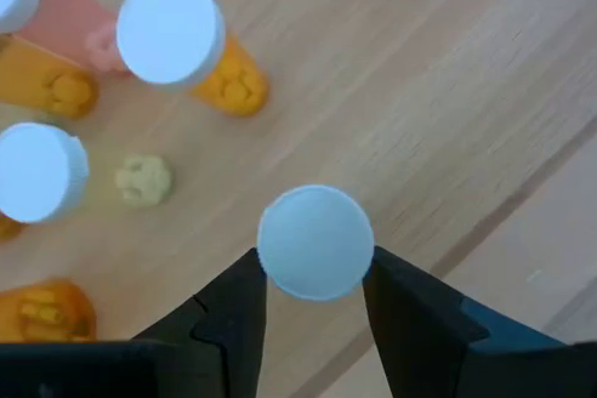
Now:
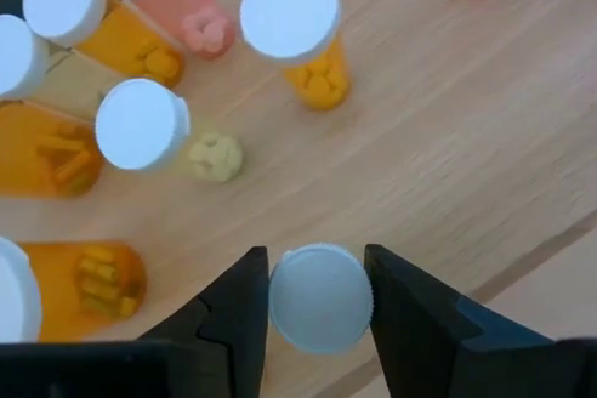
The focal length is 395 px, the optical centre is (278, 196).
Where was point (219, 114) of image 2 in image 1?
[141, 134]
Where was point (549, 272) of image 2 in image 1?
[497, 241]
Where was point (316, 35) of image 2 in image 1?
[200, 55]
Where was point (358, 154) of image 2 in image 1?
[288, 157]
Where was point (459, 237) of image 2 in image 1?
[398, 227]
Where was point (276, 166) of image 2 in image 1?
[207, 181]
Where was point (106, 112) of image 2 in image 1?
out of view
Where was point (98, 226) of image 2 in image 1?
[38, 267]
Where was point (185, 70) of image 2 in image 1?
[99, 93]
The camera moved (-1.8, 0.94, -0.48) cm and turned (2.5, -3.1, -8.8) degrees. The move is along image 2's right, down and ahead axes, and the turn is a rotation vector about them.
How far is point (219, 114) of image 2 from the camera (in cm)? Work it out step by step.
Match in image 1: (141, 134)
Lens distortion: small
Without the rotation = (141, 134) rotated by (-2.5, 3.1, 8.8) degrees = (175, 134)
Disparity in x = 175 − 219 = -44 px
Pixels from centre = 175 − 278 = -103 px
Depth = (focal length × move right − pixels from centre × move ahead) / disparity = (395 × (-1.8) − (-103) × (-0.48)) / (-44) = (-711 − 49.44) / (-44) = -760.44 / (-44) = 17.3 cm
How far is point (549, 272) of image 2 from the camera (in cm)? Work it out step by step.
Match in image 1: (497, 241)
Lens distortion: small
Without the rotation = (497, 241) rotated by (-2.5, 3.1, 8.8) degrees = (516, 296)
Disparity in x = 516 − 549 = -33 px
Pixels from centre = 516 − 278 = 238 px
Depth = (focal length × move right − pixels from centre × move ahead) / disparity = (395 × (-1.8) − 238 × (-0.48)) / (-33) = (-711 − (-114.24)) / (-33) = -596.76 / (-33) = 18.1 cm
